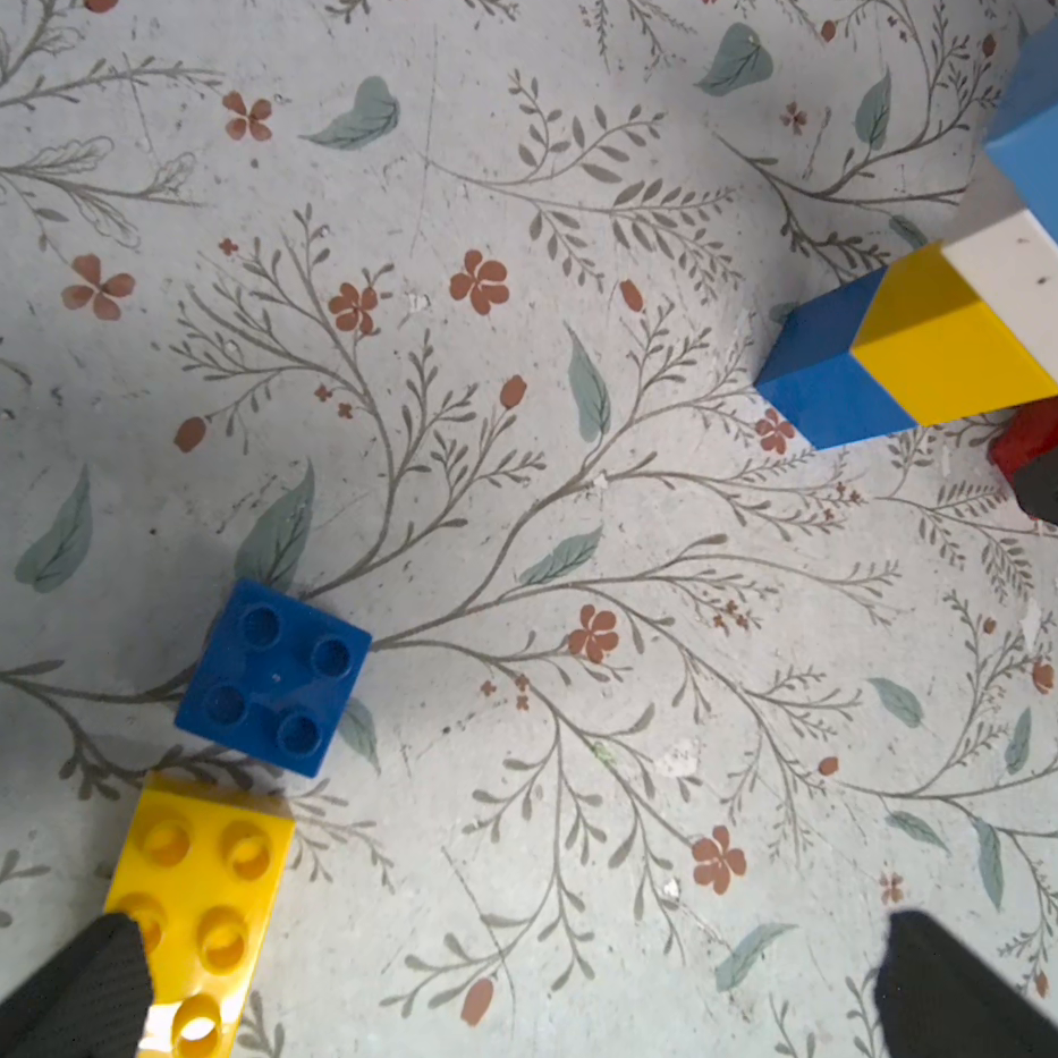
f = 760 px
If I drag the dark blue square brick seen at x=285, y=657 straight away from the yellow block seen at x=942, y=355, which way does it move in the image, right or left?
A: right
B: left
B
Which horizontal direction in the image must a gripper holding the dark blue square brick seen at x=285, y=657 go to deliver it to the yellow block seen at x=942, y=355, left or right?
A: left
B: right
B
